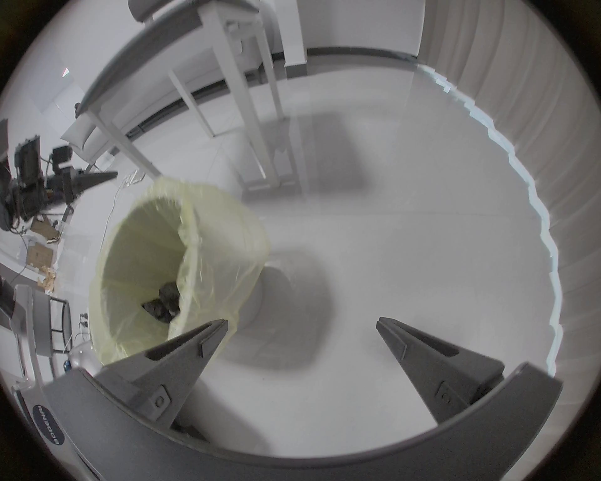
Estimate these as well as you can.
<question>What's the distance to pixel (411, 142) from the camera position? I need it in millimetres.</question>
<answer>452 mm</answer>
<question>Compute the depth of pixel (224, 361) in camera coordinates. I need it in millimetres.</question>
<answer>300 mm</answer>
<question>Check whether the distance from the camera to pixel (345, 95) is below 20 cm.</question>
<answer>Nope</answer>
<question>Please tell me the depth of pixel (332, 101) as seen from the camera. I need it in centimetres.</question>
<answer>59.2 cm</answer>
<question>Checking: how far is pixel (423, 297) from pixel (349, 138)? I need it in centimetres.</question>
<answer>52.1 cm</answer>
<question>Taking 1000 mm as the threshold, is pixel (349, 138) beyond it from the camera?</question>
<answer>Nope</answer>
